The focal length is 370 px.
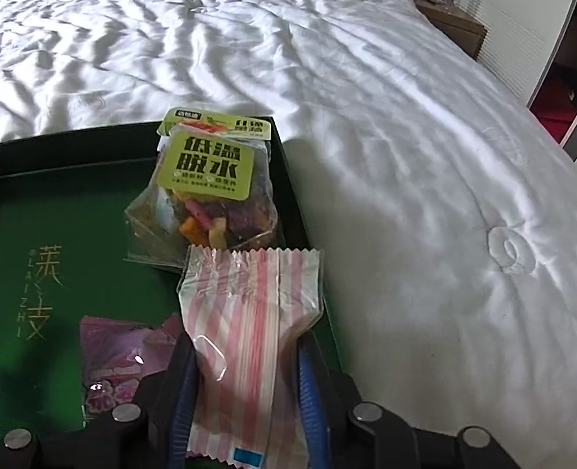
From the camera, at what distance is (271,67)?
0.343 m

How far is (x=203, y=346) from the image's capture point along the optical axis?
103 mm

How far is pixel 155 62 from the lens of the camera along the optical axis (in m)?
0.332

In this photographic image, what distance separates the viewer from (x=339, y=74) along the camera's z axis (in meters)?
0.356

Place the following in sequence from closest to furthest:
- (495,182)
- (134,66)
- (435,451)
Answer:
(435,451), (495,182), (134,66)

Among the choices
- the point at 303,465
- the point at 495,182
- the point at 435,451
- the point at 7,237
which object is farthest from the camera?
the point at 495,182

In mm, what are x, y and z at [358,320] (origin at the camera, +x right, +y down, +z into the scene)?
(37, 44, 185)

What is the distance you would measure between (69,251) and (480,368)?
0.804 ft

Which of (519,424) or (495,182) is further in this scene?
(495,182)

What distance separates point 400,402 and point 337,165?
0.529 ft

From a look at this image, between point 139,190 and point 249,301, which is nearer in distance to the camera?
point 249,301

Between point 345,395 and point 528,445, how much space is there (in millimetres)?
157

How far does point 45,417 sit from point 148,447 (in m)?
0.118

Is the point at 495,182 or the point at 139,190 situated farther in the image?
the point at 495,182

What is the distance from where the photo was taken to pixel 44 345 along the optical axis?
153 millimetres

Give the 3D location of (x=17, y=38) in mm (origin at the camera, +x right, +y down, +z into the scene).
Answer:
(-375, -290, 366)

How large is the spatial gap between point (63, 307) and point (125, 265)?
43 mm

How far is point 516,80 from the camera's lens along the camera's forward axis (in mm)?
1124

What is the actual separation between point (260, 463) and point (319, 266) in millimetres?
70

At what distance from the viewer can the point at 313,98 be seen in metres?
0.314

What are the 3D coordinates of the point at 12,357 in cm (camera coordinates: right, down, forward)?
(-14.2, 6.4, 14.4)

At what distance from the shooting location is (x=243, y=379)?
9.8 centimetres

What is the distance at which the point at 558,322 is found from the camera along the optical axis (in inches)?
7.75
